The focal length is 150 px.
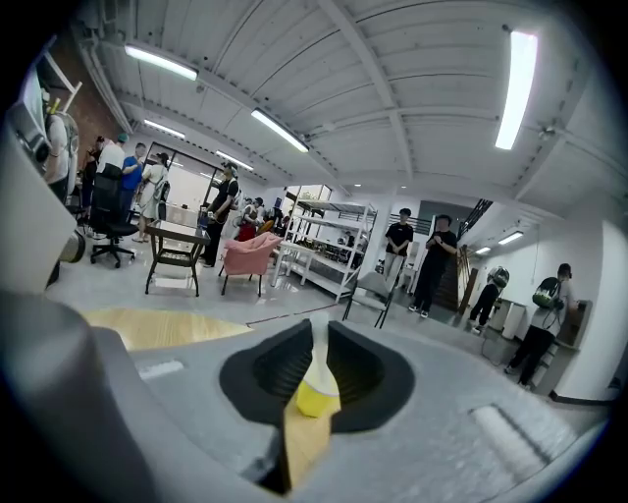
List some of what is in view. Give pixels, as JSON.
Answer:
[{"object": "yellow cup", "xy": [317, 399]}, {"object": "straw", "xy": [319, 338]}]

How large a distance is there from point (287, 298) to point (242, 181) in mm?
4914

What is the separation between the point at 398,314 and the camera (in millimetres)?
2659

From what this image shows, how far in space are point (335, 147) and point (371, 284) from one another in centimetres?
276.6

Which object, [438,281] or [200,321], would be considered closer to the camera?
[200,321]

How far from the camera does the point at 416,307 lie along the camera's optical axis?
2.358 metres

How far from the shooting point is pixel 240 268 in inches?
69.45

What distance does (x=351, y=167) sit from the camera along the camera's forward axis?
336.7cm

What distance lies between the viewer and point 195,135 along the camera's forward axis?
2.838 meters

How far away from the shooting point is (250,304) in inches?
66.40

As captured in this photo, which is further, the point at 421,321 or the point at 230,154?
the point at 230,154

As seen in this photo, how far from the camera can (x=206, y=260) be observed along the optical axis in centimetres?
236.2

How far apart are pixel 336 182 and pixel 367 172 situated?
0.963 metres

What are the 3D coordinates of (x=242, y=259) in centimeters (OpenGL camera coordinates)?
(-93.5, -14.8, -174.4)

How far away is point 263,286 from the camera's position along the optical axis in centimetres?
234.7

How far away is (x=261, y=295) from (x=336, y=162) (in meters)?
3.343

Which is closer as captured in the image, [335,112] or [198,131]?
[335,112]

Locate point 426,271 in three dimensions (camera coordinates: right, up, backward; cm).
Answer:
(193.7, -42.3, -230.6)
